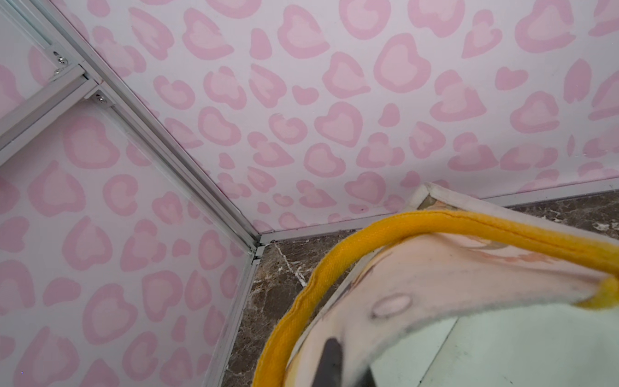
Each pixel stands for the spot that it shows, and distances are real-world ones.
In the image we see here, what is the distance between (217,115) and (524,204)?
0.493 m

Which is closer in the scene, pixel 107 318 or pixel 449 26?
pixel 449 26

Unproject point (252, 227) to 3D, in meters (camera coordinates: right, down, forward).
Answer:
(-0.119, 0.068, 0.696)

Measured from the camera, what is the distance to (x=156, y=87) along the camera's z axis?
48.4cm

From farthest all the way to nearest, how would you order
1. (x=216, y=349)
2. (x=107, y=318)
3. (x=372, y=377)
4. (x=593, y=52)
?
(x=216, y=349)
(x=107, y=318)
(x=593, y=52)
(x=372, y=377)

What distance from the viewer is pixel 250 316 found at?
561 mm

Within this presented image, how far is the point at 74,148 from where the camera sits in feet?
1.483

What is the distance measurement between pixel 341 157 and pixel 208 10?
0.261 metres

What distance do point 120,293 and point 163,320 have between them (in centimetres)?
8.4

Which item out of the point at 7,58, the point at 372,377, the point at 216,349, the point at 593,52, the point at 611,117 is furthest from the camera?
the point at 216,349

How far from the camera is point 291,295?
546 millimetres

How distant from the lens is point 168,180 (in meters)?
0.569

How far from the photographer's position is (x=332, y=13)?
35.1 cm

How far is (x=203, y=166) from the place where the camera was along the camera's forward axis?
0.590 meters

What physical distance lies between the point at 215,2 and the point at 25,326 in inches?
16.10

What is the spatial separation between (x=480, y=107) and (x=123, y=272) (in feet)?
1.802

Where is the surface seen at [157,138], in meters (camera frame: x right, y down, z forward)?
(-0.241, -0.084, 0.526)

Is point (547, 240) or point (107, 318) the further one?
point (107, 318)

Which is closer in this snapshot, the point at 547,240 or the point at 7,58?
the point at 547,240

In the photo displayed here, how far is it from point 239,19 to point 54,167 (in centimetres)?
29.5

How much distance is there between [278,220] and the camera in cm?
66.3

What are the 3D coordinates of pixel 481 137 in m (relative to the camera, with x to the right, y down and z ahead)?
(0.249, -0.076, 0.417)

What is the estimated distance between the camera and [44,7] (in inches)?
16.22
